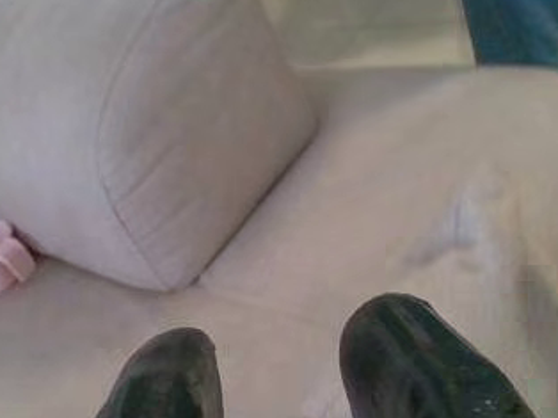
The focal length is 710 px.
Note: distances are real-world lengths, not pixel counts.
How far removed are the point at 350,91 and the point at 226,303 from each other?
24.4 cm

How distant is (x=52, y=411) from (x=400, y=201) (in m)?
0.288

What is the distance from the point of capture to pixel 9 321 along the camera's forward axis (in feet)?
1.907

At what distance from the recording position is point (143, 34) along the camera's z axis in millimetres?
491

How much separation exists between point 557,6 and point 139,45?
602 millimetres

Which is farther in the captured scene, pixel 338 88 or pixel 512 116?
pixel 338 88

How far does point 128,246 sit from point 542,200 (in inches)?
11.17

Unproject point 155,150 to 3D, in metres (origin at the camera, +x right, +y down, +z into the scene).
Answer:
(-0.085, -0.039, 0.490)

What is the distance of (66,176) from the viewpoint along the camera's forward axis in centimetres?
51.2

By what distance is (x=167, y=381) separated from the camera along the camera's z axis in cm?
7.6

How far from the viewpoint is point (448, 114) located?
570 mm

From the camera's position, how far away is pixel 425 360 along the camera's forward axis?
7.9 cm

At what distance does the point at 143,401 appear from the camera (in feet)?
0.238

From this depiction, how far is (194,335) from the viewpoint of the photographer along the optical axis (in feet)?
0.309

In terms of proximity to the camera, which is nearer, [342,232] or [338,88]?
[342,232]

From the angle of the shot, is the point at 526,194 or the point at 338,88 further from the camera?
the point at 338,88

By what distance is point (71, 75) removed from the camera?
19.80 inches

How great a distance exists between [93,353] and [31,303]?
0.107m

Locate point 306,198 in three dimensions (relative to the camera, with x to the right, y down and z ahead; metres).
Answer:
(0.020, -0.007, 0.556)

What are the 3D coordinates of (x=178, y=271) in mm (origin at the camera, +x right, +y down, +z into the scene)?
(-75, 47, 527)

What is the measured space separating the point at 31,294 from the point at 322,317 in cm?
27.8
